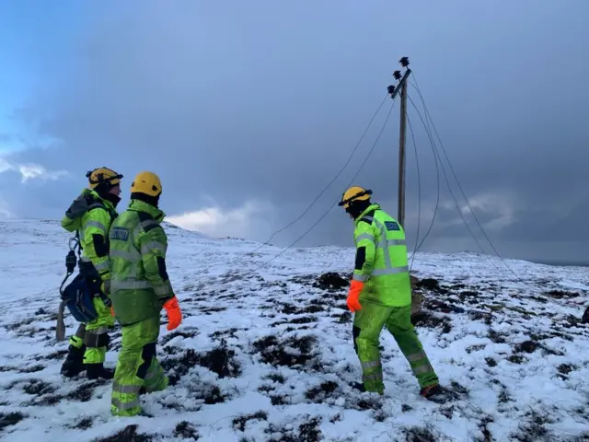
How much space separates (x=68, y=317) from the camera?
9.58m

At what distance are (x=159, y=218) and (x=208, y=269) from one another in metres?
18.0

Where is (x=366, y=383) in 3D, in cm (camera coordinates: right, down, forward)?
(106, 239, 488)

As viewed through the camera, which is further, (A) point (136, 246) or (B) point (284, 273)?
(B) point (284, 273)

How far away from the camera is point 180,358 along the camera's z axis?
231 inches

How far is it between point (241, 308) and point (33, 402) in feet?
18.1

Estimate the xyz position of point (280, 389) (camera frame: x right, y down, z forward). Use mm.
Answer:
(-220, 2587, 5105)

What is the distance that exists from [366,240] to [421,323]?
4524 millimetres

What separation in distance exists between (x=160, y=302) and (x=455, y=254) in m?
44.8

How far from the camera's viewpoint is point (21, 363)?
601 cm

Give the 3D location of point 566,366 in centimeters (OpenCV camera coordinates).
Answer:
(487, 259, 593)

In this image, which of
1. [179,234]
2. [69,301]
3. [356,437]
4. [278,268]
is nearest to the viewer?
[356,437]

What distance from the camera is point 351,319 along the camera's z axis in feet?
27.8

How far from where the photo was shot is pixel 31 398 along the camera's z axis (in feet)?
15.3

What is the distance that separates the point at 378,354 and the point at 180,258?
25.4m

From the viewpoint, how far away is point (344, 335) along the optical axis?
7.32m

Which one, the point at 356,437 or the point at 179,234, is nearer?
the point at 356,437

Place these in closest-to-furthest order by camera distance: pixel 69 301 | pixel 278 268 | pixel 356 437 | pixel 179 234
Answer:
pixel 356 437
pixel 69 301
pixel 278 268
pixel 179 234

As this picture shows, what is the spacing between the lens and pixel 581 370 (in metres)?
5.80

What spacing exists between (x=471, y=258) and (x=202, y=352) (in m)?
38.0

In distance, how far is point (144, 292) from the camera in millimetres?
4211

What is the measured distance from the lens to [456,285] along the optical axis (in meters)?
13.9

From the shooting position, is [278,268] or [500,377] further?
[278,268]
